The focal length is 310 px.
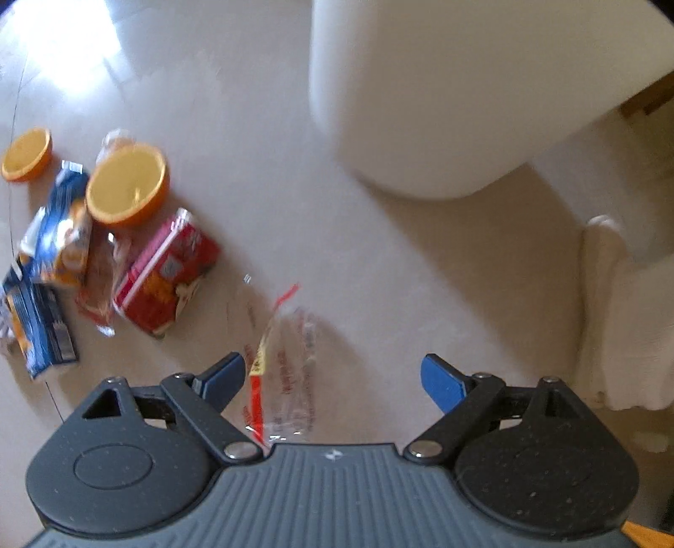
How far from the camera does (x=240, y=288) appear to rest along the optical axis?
261 mm

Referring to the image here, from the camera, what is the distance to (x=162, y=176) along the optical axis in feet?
0.749

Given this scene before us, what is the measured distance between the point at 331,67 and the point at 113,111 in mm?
284

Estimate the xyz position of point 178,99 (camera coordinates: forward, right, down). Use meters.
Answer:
(0.285, -0.176, -0.210)

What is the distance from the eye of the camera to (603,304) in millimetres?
276

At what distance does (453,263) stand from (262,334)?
19.1cm

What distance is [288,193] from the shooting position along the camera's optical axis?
0.283 meters

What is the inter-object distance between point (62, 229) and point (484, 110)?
1.120ft

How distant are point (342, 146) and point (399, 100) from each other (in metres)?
0.095

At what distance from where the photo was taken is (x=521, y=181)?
33.3 centimetres

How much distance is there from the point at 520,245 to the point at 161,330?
1.215 feet

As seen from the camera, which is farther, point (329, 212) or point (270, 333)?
point (329, 212)

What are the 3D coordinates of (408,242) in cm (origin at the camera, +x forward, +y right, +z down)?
(29.2, 7.1, -3.9)

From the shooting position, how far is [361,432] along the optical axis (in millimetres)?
255

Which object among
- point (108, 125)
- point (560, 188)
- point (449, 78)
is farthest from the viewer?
point (560, 188)

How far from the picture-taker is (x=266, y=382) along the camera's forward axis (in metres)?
0.213

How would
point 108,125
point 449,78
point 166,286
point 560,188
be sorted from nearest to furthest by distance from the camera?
point 449,78
point 166,286
point 108,125
point 560,188

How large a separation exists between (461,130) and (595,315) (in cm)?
29.7

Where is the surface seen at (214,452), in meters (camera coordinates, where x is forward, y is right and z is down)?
(0.061, -0.027, 0.038)

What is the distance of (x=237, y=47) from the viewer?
0.309m

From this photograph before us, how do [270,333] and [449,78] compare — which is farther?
[270,333]

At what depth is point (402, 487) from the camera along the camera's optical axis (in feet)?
0.165

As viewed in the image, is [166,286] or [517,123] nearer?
[517,123]
